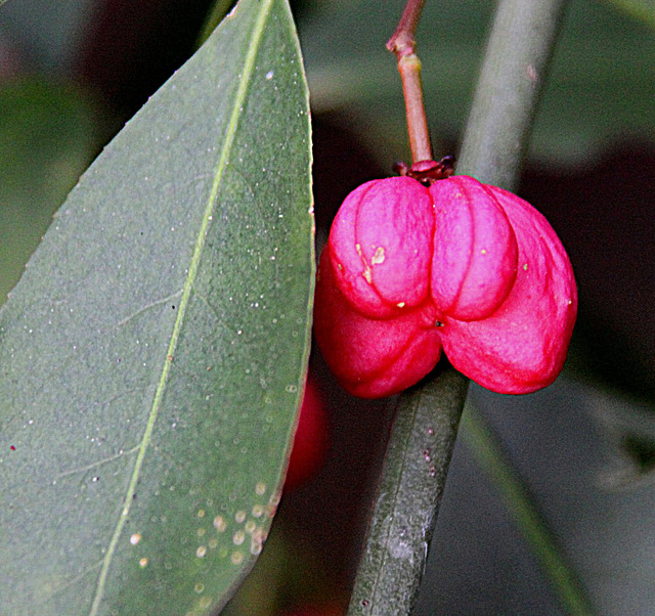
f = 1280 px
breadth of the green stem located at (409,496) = 0.3 centimetres
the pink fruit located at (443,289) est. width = 1.3 centimetres
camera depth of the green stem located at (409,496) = 6.3 centimetres
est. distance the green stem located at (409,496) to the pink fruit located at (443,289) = 1.0 centimetres
